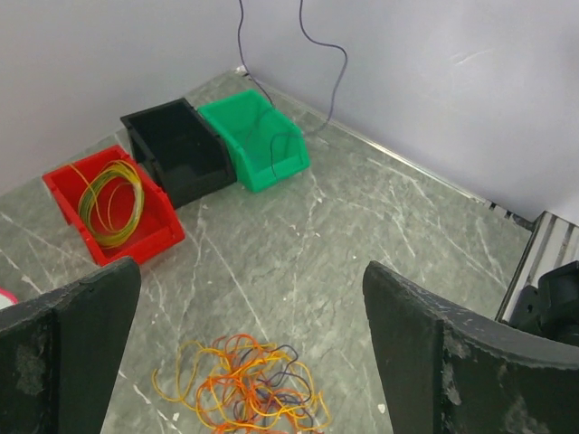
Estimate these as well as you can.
1. Which of these is closer to the viewer: point column 293, row 34 or point column 204, row 233?
point column 204, row 233
2. Quick sanity check: point column 526, row 176 more than 38 centimetres out from the camera?
yes
3. Judge whether point column 421, row 218 lies more than 30 centimetres away from the camera.
yes
